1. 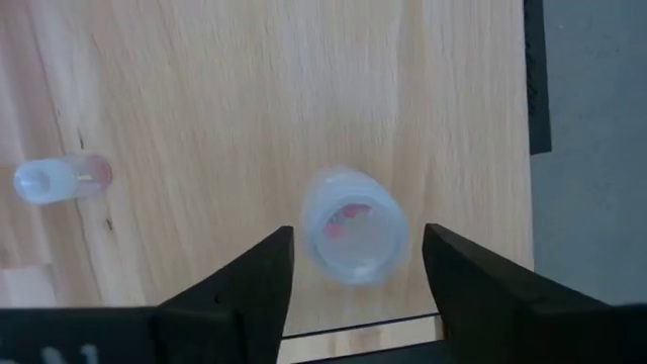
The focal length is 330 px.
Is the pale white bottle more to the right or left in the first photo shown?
left
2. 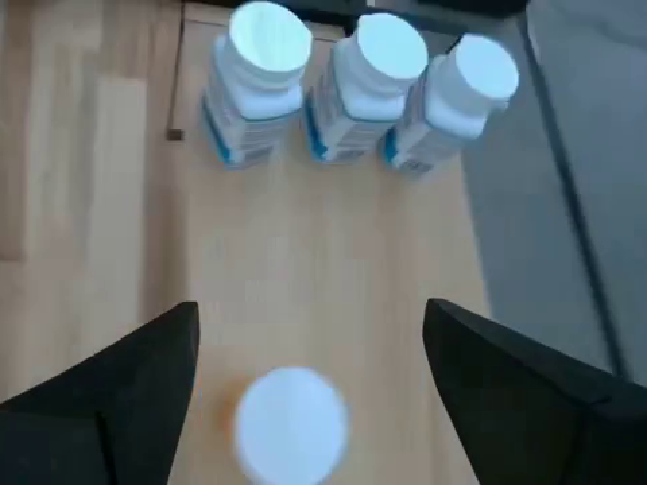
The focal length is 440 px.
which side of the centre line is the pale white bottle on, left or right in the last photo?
right
